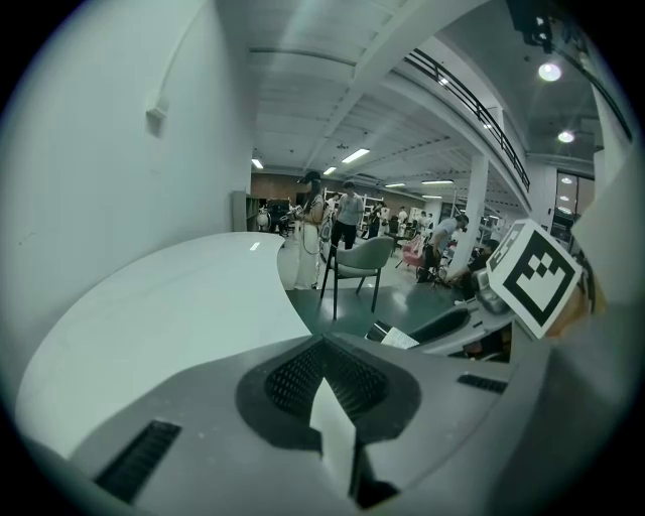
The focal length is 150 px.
how far away is pixel (x=439, y=332) from the camera in this shot -> Pixel (x=439, y=332) sits about 16 cm away.
how far away is pixel (x=252, y=198) from the camera in this shot -> Pixel (x=252, y=198) sits about 162 cm away.
how far away is pixel (x=202, y=233) from the camera in this shot -> Pixel (x=202, y=233) sits about 83 cm away.
how far away is pixel (x=292, y=249) from the camera in this shot -> Pixel (x=292, y=249) sits about 384 cm away.
